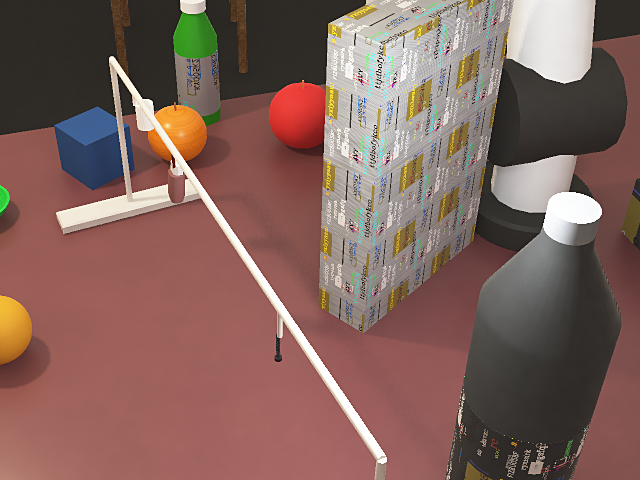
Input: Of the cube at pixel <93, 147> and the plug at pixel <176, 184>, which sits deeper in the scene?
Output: The cube is further away.
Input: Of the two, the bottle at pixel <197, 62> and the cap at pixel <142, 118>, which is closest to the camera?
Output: It's the cap.
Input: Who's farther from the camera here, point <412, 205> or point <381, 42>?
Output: Point <412, 205> is deeper.
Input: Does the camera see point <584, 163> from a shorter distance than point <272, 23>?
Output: Yes.
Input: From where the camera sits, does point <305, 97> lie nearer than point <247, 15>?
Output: Yes.
